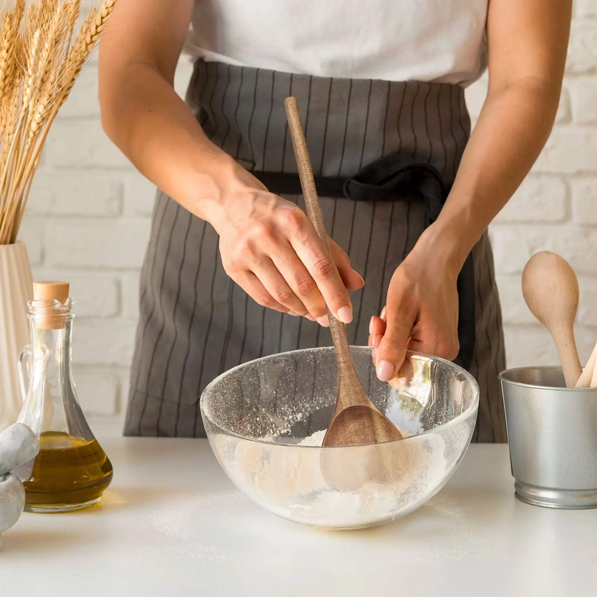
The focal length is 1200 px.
Would a ruler show the cork stopper at <49, 298> as wider than 3.8 cm?
1: No
2: Yes
-> 1: No
Longest visible extent of the cork stopper at <49, 298>?
1: 2.7 cm
2: 1.9 cm
3: 5.6 cm
4: 3.9 cm
-> 4: 3.9 cm
The length of the glass oil bottle at <58, 412> is what?
1: 29.6 cm
2: 18.4 cm
-> 2: 18.4 cm
Not the length, the width: how wide is the second wooden spoon at <555, 306>?
1: 2.2 cm
2: 7.4 cm
3: 4.1 cm
-> 3: 4.1 cm
Distance, the second wooden spoon at <555, 306> to the long-handled wooden spoon at <351, 391>?
1: 18.6 cm
2: 40.4 cm
-> 1: 18.6 cm
